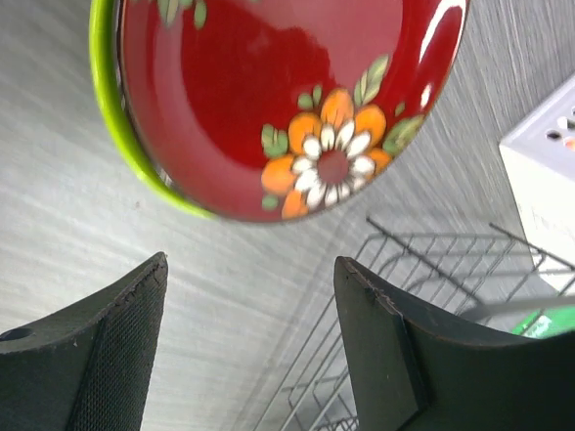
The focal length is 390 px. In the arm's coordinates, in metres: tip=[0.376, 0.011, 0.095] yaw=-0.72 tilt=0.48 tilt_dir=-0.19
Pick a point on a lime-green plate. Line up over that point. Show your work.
Lime-green plate: at (111, 102)
Where the gripper would land: (224, 212)
Offset right in the picture ≈ -0.037 m
Offset up in the picture ≈ 0.057 m
Picture right, in the arm's axes = (cos(yaw), sin(yaw)) = (cos(-0.72), sin(-0.72)) = (0.752, -0.659)
Picture up, in the arm's axes = (-sin(yaw), cos(yaw)) = (0.659, 0.752)
Move = offset right × picture right + offset up × picture up = -0.037 × (0.752, -0.659) + 0.057 × (0.659, 0.752) = (0.010, 0.067) m
Goal = tip + move = (0.376, 0.011) + (0.010, 0.067) = (0.386, 0.078) m
Length of the move = √(0.010² + 0.067²) = 0.068 m
Lined up already (within 0.02 m)? 0.068 ≥ 0.02, so no
